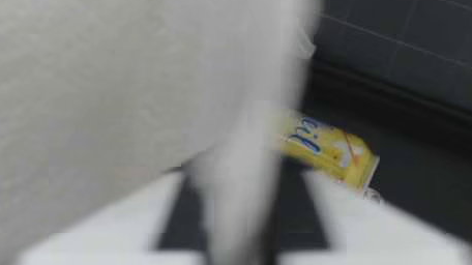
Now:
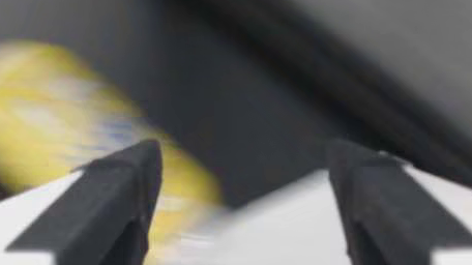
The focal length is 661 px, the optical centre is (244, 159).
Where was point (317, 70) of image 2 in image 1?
[381, 96]
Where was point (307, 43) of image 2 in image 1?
[367, 82]
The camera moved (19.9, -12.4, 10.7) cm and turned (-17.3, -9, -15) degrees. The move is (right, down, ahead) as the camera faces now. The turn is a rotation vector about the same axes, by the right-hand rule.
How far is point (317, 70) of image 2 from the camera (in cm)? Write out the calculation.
Same point in image 1: (381, 96)
Lens distortion: small
Without the rotation = (381, 96) rotated by (17.3, 9, 15) degrees = (549, -66)
Parallax in x = 549 - 317 = 232 px
Pixels from centre = 549 - 244 = 305 px
Depth = (focal length · move right - pixels from centre · move ahead) / parallax = (661 · 19.9 - 305 · 10.7) / 232 = (13153.9 - 3263.5) / 232 = 9890.4 / 232 = 42.6 cm
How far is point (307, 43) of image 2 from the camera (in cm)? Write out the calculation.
Same point in image 1: (367, 82)
Lens distortion: small
Without the rotation = (367, 82) rotated by (17.3, 9, 15) degrees = (539, -86)
Parallax in x = 539 - 307 = 232 px
Pixels from centre = 539 - 244 = 295 px
Depth = (focal length · move right - pixels from centre · move ahead) / parallax = (661 · 19.9 - 295 · 10.7) / 232 = (13153.9 - 3156.5) / 232 = 9997.4 / 232 = 43.1 cm
